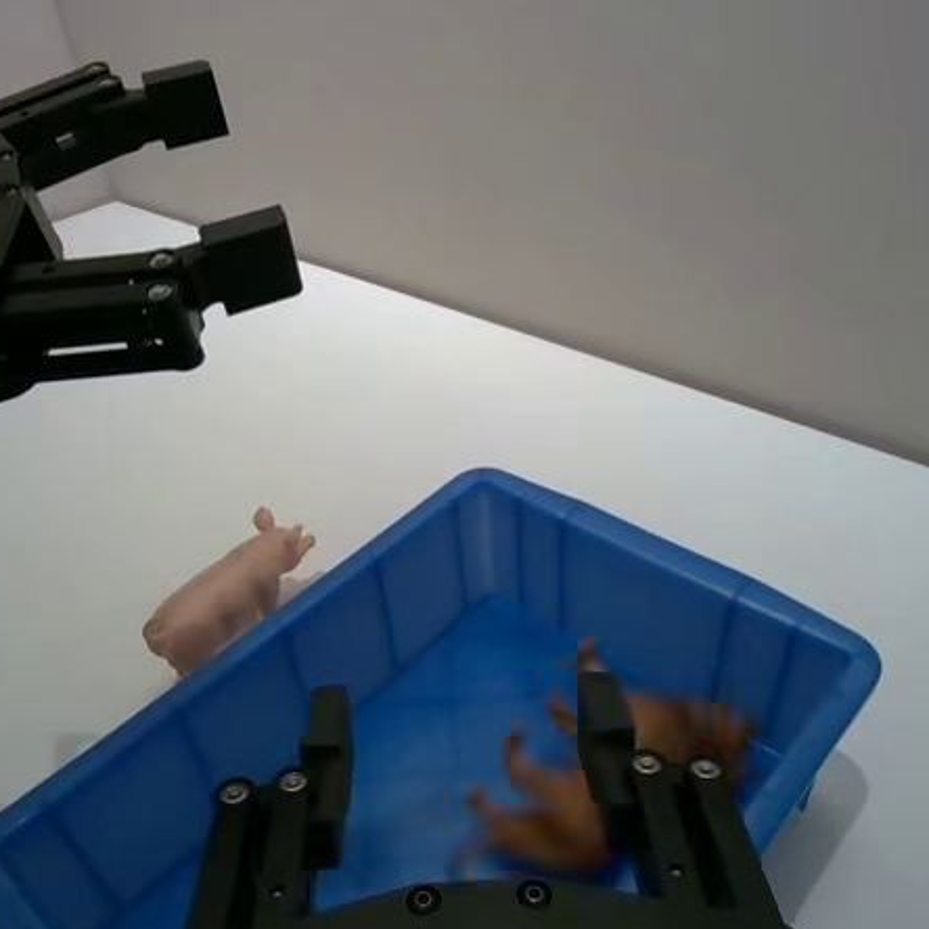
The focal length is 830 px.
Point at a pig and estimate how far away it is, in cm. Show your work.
Location: (231, 595)
Edge pixels: (164, 658), (300, 525)
Span in pixels = √((300 - 164)² + (658 - 525)²) = 190 px
Real span ≈ 8.4 cm
Depth = focal length × real span / span in pixels = 830 × 8.4 / 190 = 36.7 cm
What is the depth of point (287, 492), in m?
0.481
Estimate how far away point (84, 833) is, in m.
0.263
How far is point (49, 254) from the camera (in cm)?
18.4
